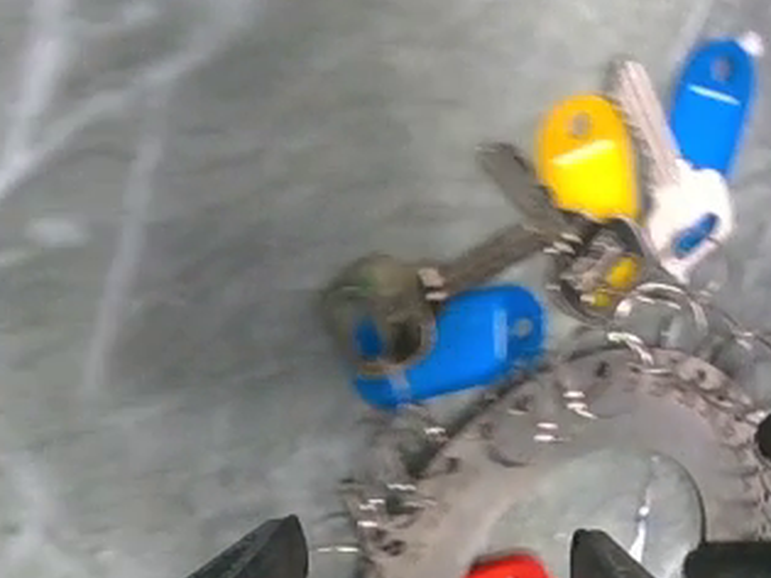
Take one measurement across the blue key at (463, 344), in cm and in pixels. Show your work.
Real span ≈ 4.7 cm
Edges: (360, 394), (541, 308)
Span in the image = √((541 − 360)² + (394 − 308)²) = 200 px
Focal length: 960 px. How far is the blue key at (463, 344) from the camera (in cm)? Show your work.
Depth = focal length × real span / span in the image = 960 × 4.7 / 200 = 22.6 cm
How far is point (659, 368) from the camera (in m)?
0.25
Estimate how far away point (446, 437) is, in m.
0.23
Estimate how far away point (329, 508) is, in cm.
21.7
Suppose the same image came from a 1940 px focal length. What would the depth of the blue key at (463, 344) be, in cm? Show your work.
Depth = focal length × real span / span in the image = 1940 × 4.7 / 200 = 45.6 cm
